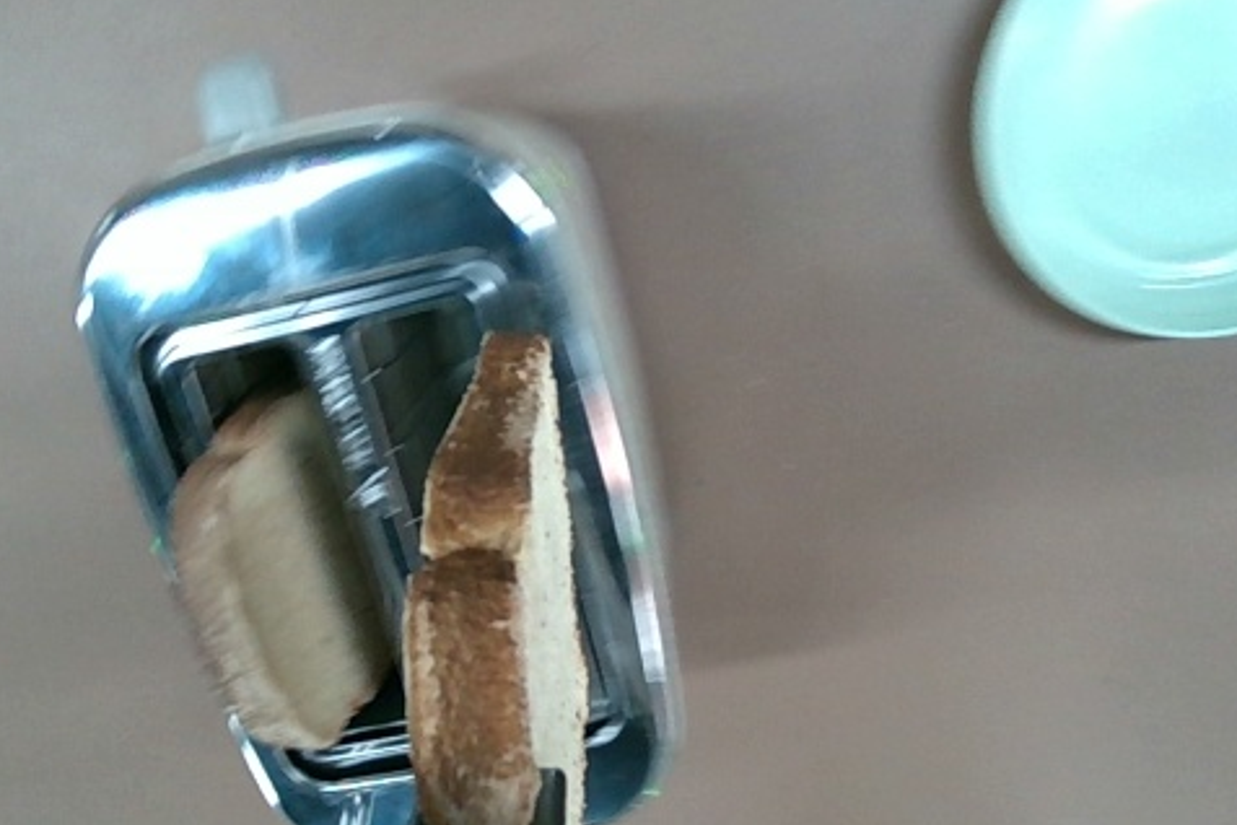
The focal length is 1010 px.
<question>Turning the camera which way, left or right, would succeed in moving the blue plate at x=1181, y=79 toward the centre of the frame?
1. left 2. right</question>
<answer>2</answer>
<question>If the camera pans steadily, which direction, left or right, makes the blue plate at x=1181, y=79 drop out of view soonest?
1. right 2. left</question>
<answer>2</answer>
